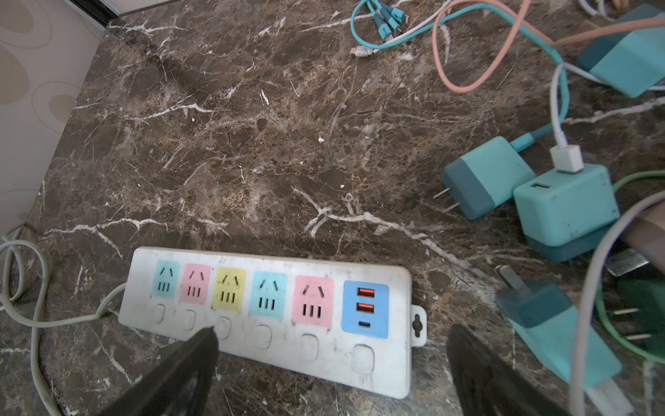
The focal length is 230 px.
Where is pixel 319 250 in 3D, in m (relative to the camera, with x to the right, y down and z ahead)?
(-0.012, 0.040, 0.223)

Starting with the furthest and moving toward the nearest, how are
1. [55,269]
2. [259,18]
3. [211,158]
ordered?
[55,269], [259,18], [211,158]

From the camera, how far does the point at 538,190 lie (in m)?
0.142

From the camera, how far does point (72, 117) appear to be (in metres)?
0.456

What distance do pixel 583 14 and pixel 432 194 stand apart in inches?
7.21

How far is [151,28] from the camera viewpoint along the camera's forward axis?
429 mm

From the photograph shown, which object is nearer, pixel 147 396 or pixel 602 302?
pixel 147 396

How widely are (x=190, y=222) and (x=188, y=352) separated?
0.247 meters

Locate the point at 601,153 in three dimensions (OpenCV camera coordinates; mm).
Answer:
(193, -35, 167)

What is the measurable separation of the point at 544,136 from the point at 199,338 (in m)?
0.254

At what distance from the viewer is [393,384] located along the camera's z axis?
15.2cm

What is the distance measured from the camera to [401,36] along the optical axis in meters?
0.237

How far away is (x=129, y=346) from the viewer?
0.277 metres

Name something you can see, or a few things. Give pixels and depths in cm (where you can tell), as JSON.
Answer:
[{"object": "white cable", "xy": [569, 159]}, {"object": "white power strip", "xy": [274, 313], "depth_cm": 19.1}]

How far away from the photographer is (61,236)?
0.378m

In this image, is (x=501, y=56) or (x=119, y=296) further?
(x=119, y=296)

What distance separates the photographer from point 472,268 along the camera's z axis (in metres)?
0.178

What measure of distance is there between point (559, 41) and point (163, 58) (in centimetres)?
52.4
